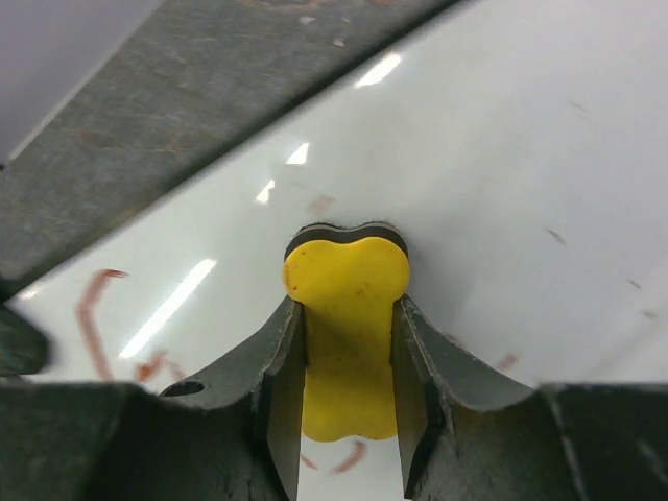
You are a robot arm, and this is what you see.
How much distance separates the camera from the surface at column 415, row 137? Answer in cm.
13.8
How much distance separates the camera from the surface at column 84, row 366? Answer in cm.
16.2
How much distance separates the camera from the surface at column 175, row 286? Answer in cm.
15.2
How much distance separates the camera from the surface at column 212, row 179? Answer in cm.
14.3
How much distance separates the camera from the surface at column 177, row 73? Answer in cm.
42.6
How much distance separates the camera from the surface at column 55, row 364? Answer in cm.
16.3
